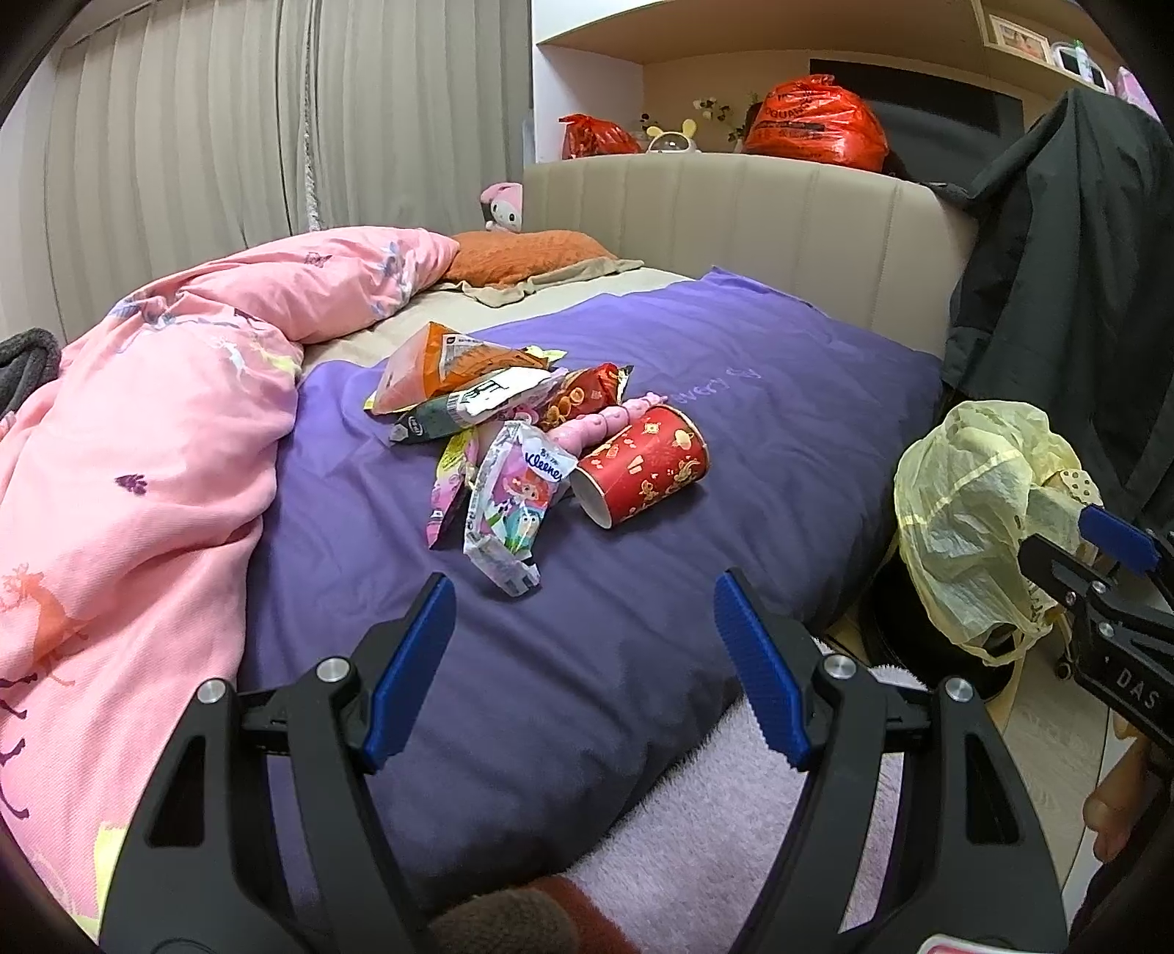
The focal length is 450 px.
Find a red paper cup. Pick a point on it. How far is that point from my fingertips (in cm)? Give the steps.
Where the fingertips would meet: at (581, 585), depth ≈ 13.1 cm
Red paper cup: at (658, 455), depth ≈ 30.4 cm
Ahead = object depth − fingertip depth = 30.4 − 13.1 = 17.3 cm
Right of the fingertips ≈ 5.2 cm
Down from the fingertips ≈ -4.4 cm
Straight-line distance = √(ahead² + right² + down²) = √(17.3² + 5.2² + (-4.4)²) = 18.6 cm
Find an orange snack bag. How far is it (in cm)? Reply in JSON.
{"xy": [438, 359], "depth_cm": 35.1}
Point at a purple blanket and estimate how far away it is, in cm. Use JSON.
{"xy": [564, 697], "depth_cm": 21.2}
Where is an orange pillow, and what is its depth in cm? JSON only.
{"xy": [503, 260], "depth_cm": 92.4}
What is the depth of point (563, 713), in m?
0.204
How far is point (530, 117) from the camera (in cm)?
132.4
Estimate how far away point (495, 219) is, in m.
2.022
